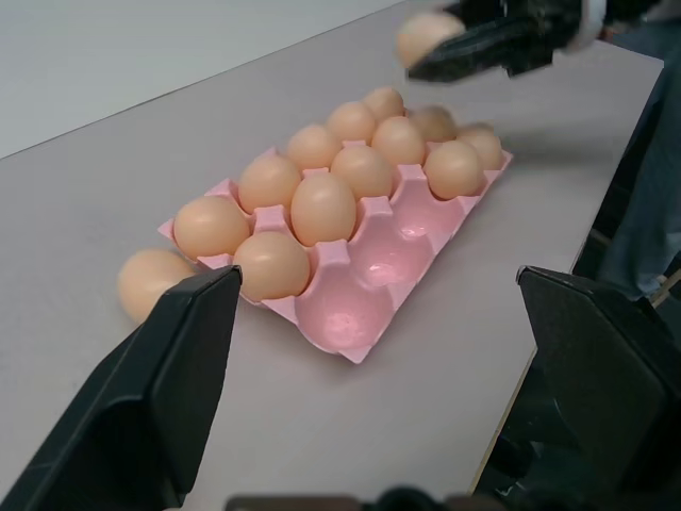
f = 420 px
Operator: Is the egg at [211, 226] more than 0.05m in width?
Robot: Nope.
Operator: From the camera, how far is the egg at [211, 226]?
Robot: Close to 22.0cm.
